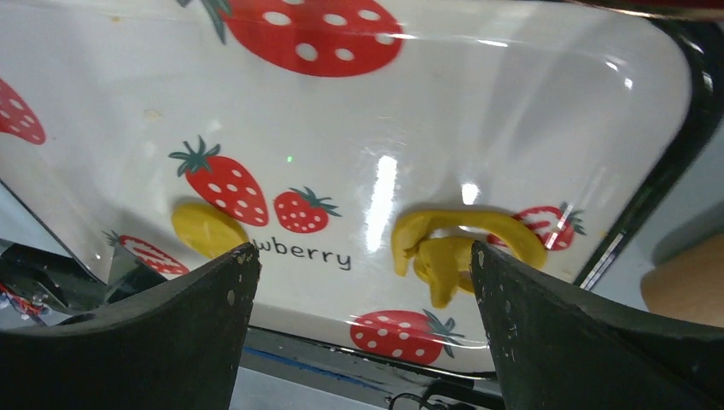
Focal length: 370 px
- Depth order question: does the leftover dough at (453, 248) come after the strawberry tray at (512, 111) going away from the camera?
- Yes
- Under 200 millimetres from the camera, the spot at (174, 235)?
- No
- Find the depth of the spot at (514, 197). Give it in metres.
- Looks like 0.164 metres.
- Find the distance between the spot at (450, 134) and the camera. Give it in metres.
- It's about 0.150 metres away.
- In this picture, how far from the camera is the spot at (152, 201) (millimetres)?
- The depth is 236 millimetres.
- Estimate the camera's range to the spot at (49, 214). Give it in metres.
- It's about 0.285 metres away.
